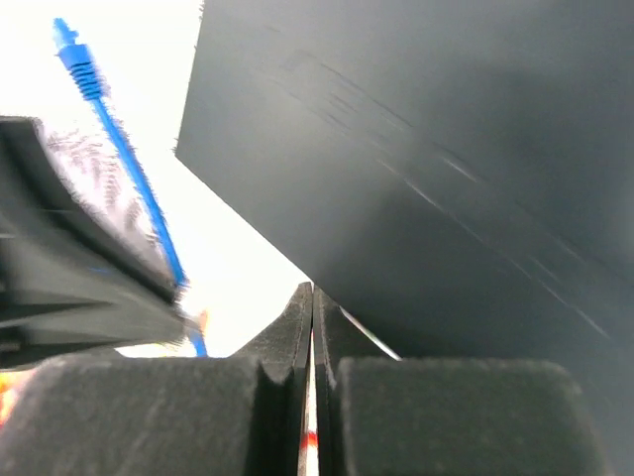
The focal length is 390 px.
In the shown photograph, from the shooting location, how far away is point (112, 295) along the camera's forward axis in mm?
173

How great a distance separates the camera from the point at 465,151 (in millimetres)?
83

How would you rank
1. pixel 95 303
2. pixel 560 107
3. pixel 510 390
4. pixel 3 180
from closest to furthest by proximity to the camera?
pixel 510 390
pixel 560 107
pixel 3 180
pixel 95 303

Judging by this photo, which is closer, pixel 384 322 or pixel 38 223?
pixel 384 322

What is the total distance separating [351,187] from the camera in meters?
0.101

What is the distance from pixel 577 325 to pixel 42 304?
0.646 ft

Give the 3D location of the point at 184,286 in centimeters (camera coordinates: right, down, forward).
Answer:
(-7.2, 2.4, 21.0)

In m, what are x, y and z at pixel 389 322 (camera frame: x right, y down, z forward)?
(0.020, 0.023, 0.109)

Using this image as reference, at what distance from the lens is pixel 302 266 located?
0.119 m

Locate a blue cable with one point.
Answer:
[130, 163]

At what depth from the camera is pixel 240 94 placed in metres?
0.110

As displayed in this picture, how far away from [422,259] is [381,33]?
5.3 cm

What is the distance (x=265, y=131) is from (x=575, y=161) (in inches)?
2.94

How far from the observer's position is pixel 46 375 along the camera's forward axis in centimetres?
3.4

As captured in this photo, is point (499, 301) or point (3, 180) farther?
point (3, 180)

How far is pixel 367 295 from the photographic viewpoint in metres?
0.110

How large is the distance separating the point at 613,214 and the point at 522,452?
6.3 centimetres

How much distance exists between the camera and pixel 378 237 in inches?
4.00
